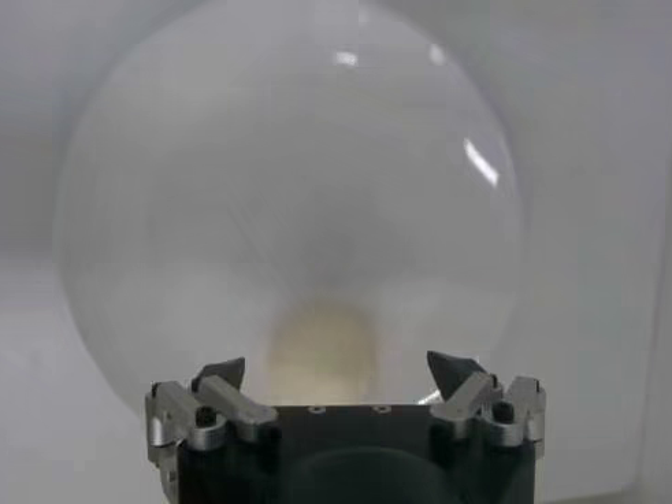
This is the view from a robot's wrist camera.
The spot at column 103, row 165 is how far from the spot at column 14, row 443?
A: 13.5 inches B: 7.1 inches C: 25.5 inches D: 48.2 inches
B

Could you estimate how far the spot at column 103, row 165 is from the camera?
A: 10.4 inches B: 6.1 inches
A

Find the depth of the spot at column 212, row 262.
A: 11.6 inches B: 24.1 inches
A

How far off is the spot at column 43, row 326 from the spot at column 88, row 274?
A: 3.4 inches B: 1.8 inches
B

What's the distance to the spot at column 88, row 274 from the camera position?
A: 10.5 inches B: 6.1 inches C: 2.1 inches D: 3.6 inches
A

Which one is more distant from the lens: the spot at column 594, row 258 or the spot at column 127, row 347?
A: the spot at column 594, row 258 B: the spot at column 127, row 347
A

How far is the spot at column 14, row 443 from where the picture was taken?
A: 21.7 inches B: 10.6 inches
B

